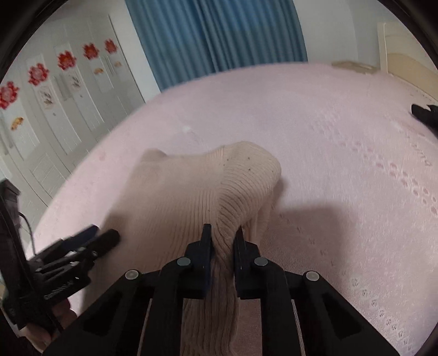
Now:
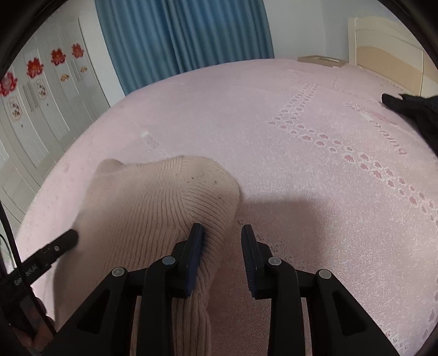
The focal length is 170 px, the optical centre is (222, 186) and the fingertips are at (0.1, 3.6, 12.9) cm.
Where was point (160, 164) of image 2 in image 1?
[206, 157]
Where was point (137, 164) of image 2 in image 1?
[182, 156]
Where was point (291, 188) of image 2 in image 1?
[328, 189]
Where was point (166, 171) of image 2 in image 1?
[212, 163]
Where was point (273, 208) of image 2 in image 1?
[311, 205]
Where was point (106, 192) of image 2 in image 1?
[149, 180]
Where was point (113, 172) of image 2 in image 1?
[157, 162]
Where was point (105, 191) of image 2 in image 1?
[149, 179]
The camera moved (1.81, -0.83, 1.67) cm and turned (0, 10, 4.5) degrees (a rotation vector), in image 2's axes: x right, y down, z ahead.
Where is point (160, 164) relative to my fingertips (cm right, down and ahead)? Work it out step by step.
In image 1: (206, 157)
Lens distortion: too large to triangulate
Depth: about 19.7 cm
Right of the camera: about -7.6 cm
Down from the camera: about -2.7 cm
From the fingertips = (right, down, depth) - fingertips = (-7.6, -2.7, 19.7) - (0.1, 3.6, 12.9) = (-7.7, -6.3, 6.8) cm
Between the fingers? no
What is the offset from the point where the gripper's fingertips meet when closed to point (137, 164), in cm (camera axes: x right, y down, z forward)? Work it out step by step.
In image 1: (182, 156)
Lens distortion: too large to triangulate
Depth: about 21.5 cm
Right of the camera: about -11.9 cm
Down from the camera: about -3.0 cm
From the fingertips = (right, down, depth) - fingertips = (-11.9, -3.0, 21.5) - (0.1, 3.6, 12.9) = (-12.0, -6.6, 8.6) cm
Between the fingers? no
